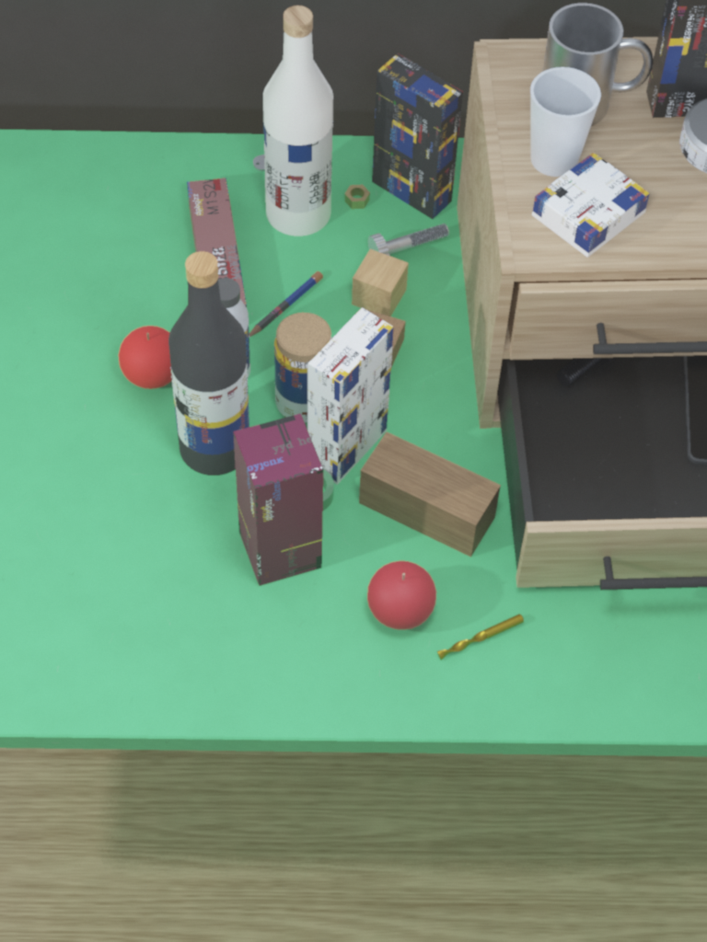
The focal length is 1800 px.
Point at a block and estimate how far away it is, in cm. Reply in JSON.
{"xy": [379, 282], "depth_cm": 199.7}
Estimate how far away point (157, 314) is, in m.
2.02
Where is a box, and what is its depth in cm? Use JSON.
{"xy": [350, 393], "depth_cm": 179.0}
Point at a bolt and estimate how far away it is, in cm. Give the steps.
Location: (407, 239)
Edges: (368, 246), (447, 234)
Span in the image = sqrt((447 - 368)^2 + (246 - 234)^2) = 80 px
Actual span: about 9.4 cm
Depth = focal length * actual span / span in the image = 1800 * 9.4 / 80 = 211.5 cm
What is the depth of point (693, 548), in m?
1.77
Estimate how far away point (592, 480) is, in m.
1.90
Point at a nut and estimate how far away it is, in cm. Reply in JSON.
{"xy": [357, 192], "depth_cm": 212.6}
